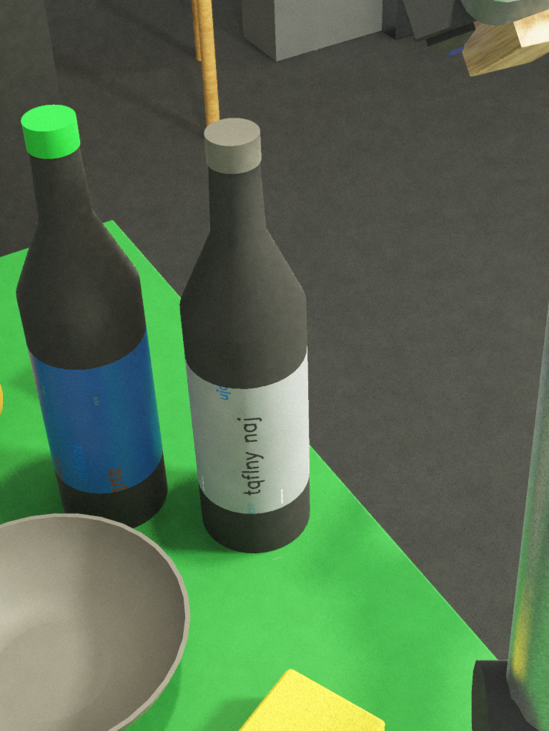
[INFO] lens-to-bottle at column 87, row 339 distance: 698 millimetres
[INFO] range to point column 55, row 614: 753 millimetres
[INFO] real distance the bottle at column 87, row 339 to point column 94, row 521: 130 millimetres
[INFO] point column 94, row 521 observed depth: 756 millimetres
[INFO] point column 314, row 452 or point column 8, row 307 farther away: point column 8, row 307
